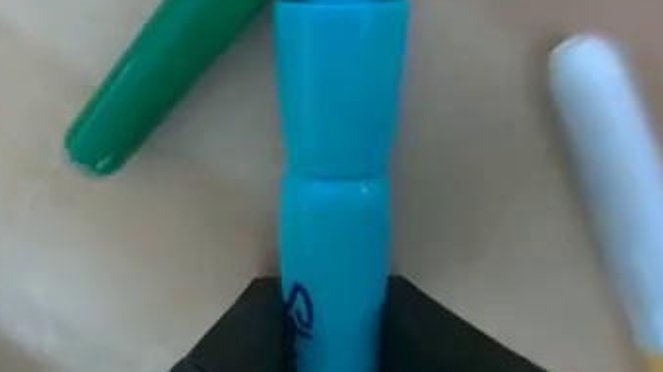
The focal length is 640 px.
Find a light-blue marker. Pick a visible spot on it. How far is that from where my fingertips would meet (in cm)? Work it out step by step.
Where the fingertips would meet: at (329, 299), depth ~ 10.9 cm
Light-blue marker: at (341, 30), depth ~ 7.9 cm
Forward = object depth - fingertip depth = 7.9 - 10.9 = -3.0 cm
Right of the fingertips ~ -0.1 cm
Down from the fingertips ~ -3.8 cm
Total distance = sqrt(forward**2 + right**2 + down**2) = sqrt((-3.0)**2 + (-0.1)**2 + (-3.8)**2) = 4.8 cm
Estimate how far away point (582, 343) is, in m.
0.11
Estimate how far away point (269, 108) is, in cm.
9.9
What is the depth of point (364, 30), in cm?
7.9
